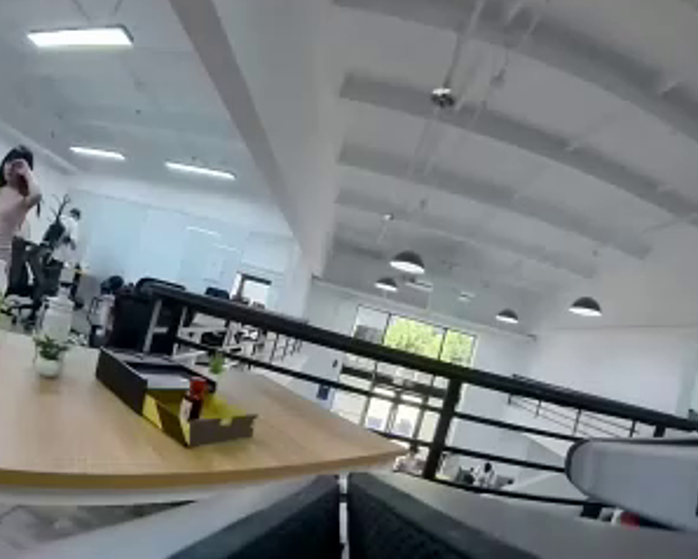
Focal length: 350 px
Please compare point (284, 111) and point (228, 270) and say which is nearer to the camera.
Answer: Point (284, 111).
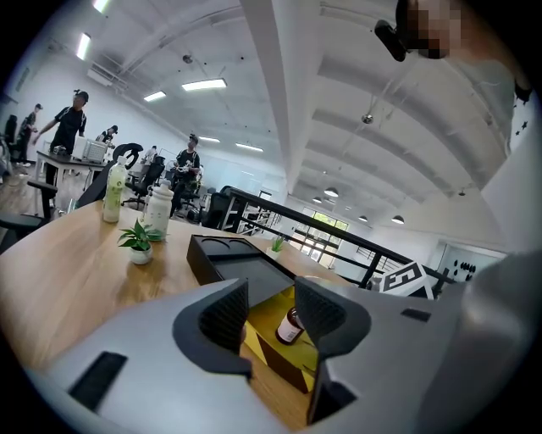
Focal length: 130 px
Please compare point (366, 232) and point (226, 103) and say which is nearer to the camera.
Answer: Point (226, 103).
